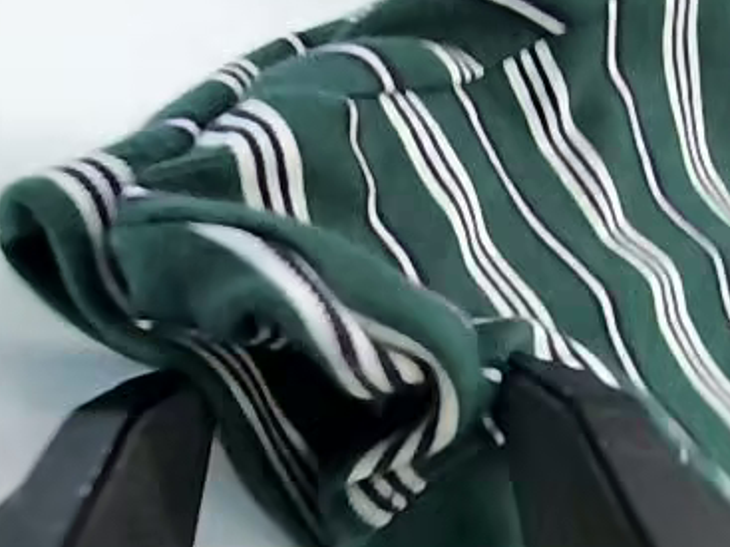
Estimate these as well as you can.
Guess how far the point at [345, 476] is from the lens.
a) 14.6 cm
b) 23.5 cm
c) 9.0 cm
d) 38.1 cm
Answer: c
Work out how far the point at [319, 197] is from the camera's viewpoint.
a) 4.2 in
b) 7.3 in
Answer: a
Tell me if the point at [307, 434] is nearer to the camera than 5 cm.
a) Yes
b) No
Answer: b
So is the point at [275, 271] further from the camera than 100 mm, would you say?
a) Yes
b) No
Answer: b
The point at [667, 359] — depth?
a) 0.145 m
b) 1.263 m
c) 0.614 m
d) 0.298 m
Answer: a
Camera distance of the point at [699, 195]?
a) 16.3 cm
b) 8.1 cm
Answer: a
